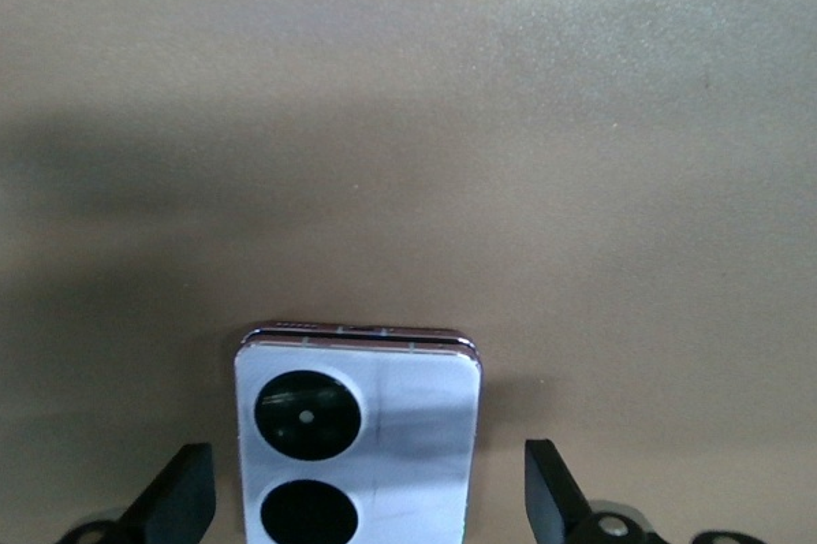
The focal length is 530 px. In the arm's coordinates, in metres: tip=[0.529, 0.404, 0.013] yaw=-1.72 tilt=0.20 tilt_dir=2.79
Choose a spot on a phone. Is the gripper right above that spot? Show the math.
Phone: at (362, 468)
Going straight down, the gripper lands at: (370, 450)
Error right in the picture ≈ -0.002 m
Error up in the picture ≈ -0.002 m
Picture right, in the arm's axes = (cos(yaw), sin(yaw)) = (cos(-1.72), sin(-1.72)) = (-0.149, -0.989)
Picture up, in the arm's axes = (-sin(yaw), cos(yaw)) = (0.989, -0.149)
Move = error right · picture right + error up · picture up = -0.002 · (-0.149, -0.989) + (-0.002) · (0.989, -0.149) = (-0.002, 0.002) m
New position = tip + move = (0.529, 0.404) + (-0.002, 0.002) = (0.527, 0.406) m
Length of the move = √((-0.002)² + 0.002²) = 0.003 m
Lined up (within 0.02 m)? 0.003 < 0.02, so yes
